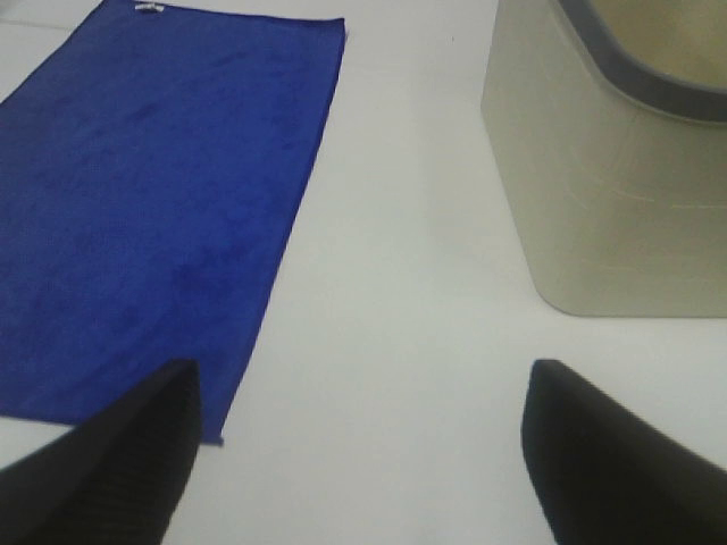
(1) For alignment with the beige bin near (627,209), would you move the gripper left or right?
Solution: Right.
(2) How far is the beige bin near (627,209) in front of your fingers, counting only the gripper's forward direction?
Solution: 13.0 centimetres.
